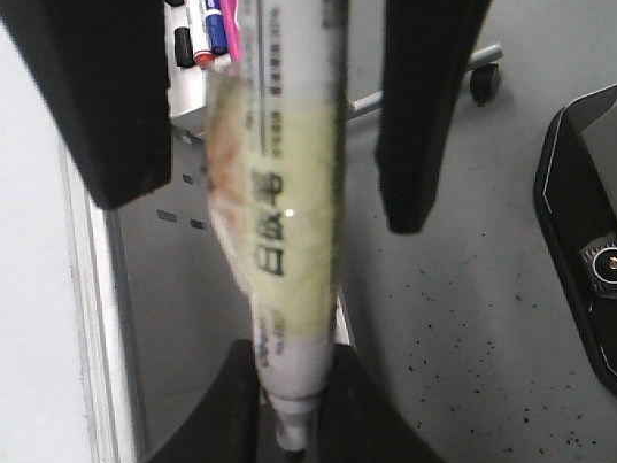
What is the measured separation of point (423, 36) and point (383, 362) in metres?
1.04

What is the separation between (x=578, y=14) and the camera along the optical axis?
1.04m

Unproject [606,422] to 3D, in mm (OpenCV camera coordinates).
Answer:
(468, 300, 918)

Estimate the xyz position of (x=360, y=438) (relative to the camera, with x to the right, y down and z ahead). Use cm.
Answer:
(0.7, 2.9, 8.0)

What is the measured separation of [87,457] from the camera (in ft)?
0.82

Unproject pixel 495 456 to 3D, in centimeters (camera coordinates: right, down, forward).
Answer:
(31.4, 37.8, 97.5)

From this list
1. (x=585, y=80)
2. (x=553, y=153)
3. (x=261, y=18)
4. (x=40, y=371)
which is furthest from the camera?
(x=585, y=80)

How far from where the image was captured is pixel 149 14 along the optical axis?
0.382 feet

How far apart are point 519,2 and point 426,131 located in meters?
1.14

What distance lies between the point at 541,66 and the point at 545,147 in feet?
0.58

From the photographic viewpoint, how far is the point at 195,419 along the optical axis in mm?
82

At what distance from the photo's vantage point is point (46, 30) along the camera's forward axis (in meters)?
0.09

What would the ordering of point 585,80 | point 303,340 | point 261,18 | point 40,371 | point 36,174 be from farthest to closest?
point 585,80
point 36,174
point 40,371
point 303,340
point 261,18

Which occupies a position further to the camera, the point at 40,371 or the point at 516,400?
the point at 516,400

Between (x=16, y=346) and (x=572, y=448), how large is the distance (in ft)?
3.03

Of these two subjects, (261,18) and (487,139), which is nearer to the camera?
(261,18)

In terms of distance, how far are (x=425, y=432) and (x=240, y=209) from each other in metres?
1.02

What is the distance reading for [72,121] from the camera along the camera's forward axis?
0.336 feet

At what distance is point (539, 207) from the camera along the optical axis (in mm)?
977

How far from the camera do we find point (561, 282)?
3.145 ft

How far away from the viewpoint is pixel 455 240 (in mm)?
1052

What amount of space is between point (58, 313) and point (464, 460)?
898mm

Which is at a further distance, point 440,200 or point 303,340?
point 440,200
